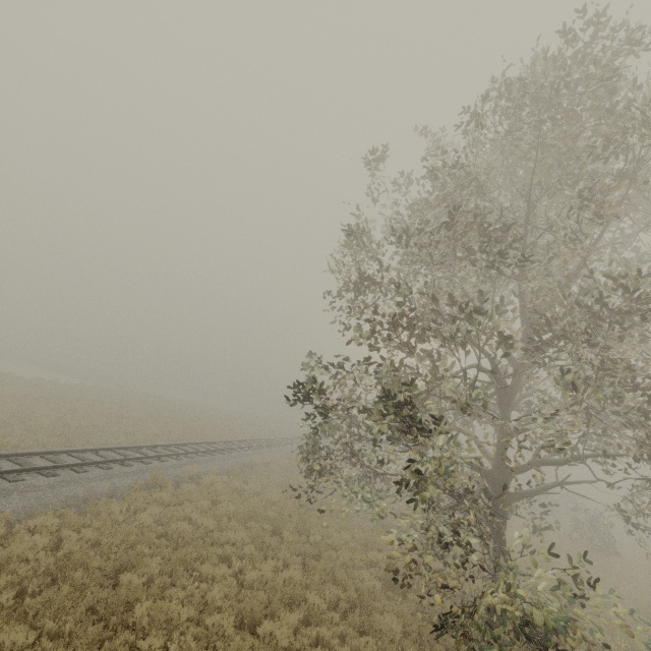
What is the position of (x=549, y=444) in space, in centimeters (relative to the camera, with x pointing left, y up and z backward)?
(-382, -202, -554)

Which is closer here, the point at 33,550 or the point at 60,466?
the point at 33,550

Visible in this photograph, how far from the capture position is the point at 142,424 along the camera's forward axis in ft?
83.8

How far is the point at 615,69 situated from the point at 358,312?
27.0 feet

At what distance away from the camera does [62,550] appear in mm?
7910

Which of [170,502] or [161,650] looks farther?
[170,502]

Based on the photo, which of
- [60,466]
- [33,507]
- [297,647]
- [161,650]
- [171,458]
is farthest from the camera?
[171,458]

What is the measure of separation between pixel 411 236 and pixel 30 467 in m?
13.9

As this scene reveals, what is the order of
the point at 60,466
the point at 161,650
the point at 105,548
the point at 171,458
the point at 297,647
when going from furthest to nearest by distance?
the point at 171,458, the point at 60,466, the point at 105,548, the point at 297,647, the point at 161,650

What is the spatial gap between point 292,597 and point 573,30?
1468 cm

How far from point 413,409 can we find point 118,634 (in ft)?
22.4

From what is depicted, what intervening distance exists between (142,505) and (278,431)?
32.4m

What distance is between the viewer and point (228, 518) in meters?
12.5

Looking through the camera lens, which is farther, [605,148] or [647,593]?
[647,593]

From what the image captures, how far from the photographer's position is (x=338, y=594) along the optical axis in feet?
30.1

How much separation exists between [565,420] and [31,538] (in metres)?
17.2

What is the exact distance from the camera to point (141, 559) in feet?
27.2

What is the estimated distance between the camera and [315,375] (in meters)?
8.27

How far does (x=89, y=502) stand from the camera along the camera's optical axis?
1024 cm

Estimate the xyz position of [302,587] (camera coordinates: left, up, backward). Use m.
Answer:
(0.62, -7.06, -8.77)

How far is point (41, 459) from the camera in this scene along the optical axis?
12.2 m

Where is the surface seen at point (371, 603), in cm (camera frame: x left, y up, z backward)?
(-124, -744, -870)

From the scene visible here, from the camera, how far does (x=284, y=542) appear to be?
11469 mm
